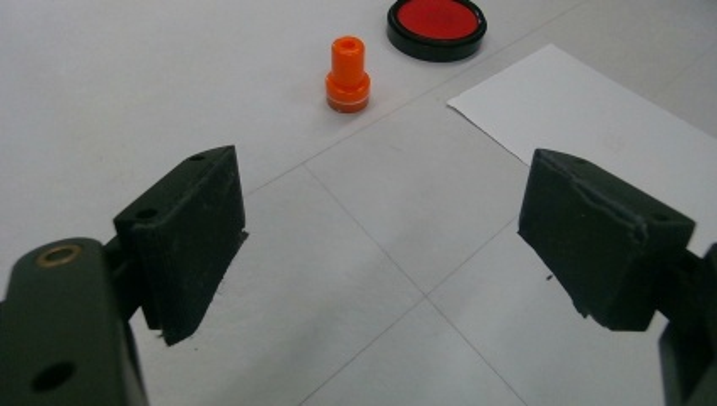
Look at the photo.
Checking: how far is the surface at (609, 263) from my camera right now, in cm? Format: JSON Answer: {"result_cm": 7.4}
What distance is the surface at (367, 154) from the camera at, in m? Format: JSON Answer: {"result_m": 0.197}
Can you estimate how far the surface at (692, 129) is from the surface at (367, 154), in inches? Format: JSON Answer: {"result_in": 7.7}
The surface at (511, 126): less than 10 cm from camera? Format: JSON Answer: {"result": false}
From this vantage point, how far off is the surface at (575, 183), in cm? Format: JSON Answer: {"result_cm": 8.2}
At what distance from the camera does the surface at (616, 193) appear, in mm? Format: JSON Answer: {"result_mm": 76}
